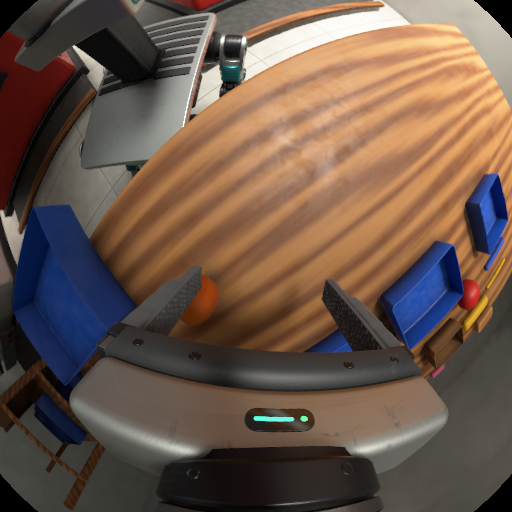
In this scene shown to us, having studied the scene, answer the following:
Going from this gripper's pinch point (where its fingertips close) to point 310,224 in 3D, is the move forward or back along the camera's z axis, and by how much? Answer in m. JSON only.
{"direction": "forward", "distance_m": 0.090}

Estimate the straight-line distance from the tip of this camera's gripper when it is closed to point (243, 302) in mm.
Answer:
133

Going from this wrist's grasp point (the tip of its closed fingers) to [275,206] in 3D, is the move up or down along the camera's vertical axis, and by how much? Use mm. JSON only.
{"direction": "up", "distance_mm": 102}

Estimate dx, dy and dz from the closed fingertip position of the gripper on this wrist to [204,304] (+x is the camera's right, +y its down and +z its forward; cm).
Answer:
(-7.3, 3.3, 4.2)

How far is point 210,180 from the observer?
0.285 meters

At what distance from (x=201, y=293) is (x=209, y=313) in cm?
2.9

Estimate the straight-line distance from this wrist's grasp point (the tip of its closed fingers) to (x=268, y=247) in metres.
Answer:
0.108

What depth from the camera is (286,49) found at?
0.773m

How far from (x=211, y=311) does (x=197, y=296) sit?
31mm

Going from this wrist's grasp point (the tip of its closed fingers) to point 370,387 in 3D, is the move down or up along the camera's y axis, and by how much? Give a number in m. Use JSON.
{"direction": "down", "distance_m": 0.017}

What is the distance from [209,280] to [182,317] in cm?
7.0

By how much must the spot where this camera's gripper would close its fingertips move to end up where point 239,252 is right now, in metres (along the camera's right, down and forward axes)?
(-0.033, -0.034, 0.102)

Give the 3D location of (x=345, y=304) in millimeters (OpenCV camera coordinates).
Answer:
(72, 39, 149)

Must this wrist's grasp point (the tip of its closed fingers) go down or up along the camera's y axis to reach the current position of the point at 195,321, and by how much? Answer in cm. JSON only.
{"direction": "down", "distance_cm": 5.7}

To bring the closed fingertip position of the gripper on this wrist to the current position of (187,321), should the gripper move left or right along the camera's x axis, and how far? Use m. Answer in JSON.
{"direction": "left", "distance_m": 0.098}

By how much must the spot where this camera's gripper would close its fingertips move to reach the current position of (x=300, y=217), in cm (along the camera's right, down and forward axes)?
(5.9, -8.6, 8.8)

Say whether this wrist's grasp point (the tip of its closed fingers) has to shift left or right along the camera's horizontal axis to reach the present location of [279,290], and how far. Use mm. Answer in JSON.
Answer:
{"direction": "right", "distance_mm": 30}

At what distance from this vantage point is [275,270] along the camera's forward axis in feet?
1.028

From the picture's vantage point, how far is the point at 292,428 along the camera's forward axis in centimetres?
3.8

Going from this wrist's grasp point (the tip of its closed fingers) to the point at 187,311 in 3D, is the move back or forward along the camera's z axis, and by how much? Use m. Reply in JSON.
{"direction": "forward", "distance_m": 0.034}
